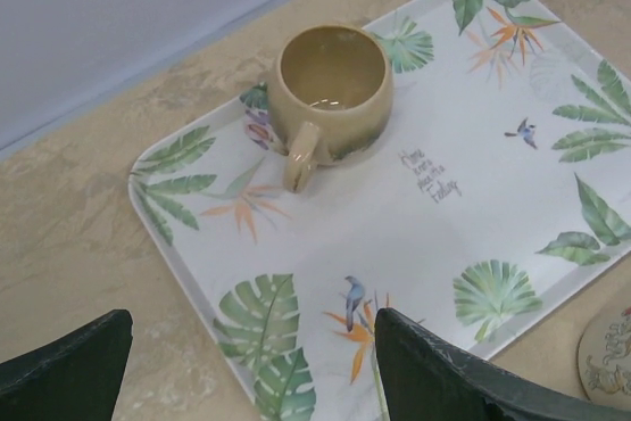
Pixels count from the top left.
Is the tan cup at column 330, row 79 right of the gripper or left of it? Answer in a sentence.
To center on the tan cup at column 330, row 79, the arm must translate right.
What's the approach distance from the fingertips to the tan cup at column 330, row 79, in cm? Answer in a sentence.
Looking down the gripper's axis, the fingertips are behind the tan cup at column 330, row 79 by 27.6 cm.
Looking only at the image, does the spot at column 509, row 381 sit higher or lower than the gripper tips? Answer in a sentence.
The spot at column 509, row 381 is lower in the image.
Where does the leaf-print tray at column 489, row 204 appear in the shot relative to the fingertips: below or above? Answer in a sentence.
In the shot, the leaf-print tray at column 489, row 204 is above the fingertips.
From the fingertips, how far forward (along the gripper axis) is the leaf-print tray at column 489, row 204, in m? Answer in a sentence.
Counting only the direction the gripper points, the leaf-print tray at column 489, row 204 is ahead of the jaw tips by 0.203 m.
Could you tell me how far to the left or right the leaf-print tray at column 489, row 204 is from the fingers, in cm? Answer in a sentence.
Seen from the wrist camera, the leaf-print tray at column 489, row 204 is offset from the fingertips by 19.6 cm right.
